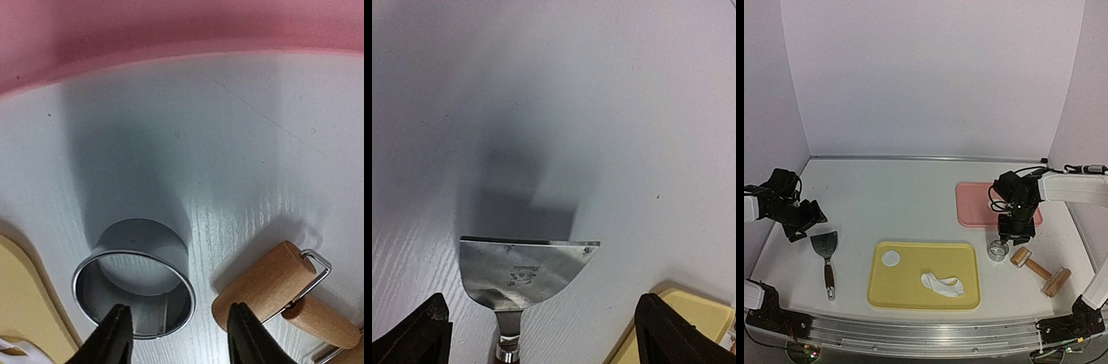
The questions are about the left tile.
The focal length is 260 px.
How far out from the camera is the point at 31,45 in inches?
4.30

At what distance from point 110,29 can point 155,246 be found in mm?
109

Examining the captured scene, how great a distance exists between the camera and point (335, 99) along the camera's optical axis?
0.452 ft

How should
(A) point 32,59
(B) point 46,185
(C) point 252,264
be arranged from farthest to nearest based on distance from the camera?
(C) point 252,264, (B) point 46,185, (A) point 32,59

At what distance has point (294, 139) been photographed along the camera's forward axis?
0.141m

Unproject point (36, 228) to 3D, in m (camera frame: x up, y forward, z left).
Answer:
(-0.028, 0.137, 0.086)

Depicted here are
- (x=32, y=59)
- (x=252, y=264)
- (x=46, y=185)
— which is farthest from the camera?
(x=252, y=264)

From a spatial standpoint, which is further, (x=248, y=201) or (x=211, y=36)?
(x=248, y=201)

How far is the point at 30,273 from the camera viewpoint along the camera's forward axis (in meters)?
0.142

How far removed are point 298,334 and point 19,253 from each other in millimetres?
220

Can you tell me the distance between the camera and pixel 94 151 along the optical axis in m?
0.130

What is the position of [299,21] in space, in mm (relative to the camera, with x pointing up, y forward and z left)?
(92, 120, -67)

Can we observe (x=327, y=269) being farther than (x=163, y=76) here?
Yes

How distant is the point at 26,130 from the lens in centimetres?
12.3

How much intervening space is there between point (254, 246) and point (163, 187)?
0.223ft

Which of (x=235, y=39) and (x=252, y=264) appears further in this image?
(x=252, y=264)

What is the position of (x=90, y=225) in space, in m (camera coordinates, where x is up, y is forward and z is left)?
(-0.025, 0.140, 0.052)

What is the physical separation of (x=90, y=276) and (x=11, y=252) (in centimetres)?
5.8

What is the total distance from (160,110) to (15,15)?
4.00 inches

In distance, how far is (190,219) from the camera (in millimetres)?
146

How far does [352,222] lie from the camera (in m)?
0.163

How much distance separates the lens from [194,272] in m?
0.155

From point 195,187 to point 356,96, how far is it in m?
0.123
